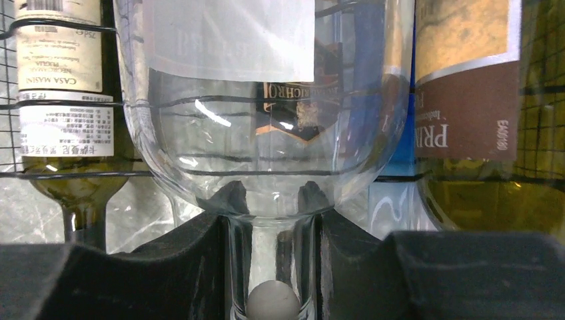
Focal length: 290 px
Nudging the small bottle at (75, 136) sideways with fingers on its right side in the camera's view: away from the gripper or toward the gripper?
Away from the gripper
Reading the photo left to right like a line of English text, do you come to the small bottle at (75, 136) after or before the photo's centre?
Before
